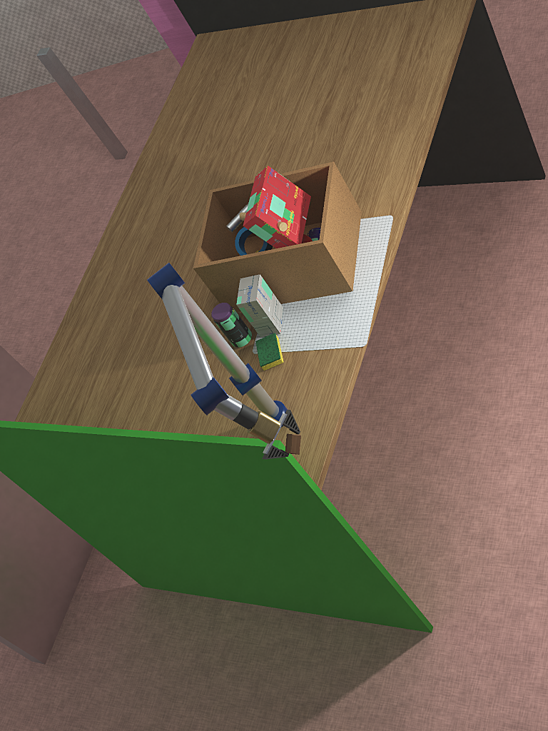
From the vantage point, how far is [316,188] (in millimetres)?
3274

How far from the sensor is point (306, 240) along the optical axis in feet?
10.398

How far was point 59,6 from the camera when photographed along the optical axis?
5.887 meters

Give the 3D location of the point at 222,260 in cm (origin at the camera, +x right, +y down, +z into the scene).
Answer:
(-14.5, -29.3, 315.4)

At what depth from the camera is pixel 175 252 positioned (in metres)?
3.611

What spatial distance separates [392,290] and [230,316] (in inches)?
53.71

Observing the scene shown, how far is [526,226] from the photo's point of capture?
427.3 centimetres

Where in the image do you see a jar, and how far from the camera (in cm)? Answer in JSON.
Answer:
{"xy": [231, 325], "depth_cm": 316.9}

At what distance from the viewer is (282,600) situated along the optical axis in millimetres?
3707

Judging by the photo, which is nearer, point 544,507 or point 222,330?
point 222,330

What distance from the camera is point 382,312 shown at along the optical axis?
433.9 cm

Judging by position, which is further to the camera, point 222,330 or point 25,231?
point 25,231

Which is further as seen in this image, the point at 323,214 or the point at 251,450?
the point at 323,214

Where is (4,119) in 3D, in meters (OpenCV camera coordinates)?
(-1.514, -1.382, 6.332)

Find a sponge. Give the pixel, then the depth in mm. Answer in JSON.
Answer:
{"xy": [269, 351], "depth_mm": 3155}

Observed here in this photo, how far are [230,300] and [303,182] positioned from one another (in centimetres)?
40.4

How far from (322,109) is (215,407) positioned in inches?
62.15

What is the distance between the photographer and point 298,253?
10.091ft

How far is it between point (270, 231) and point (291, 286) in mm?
200
